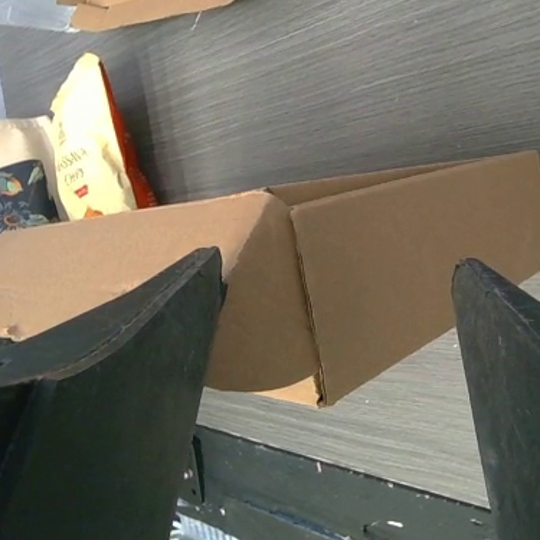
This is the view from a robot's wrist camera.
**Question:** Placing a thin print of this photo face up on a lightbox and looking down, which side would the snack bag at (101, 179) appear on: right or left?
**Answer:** left

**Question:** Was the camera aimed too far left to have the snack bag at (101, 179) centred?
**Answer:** no

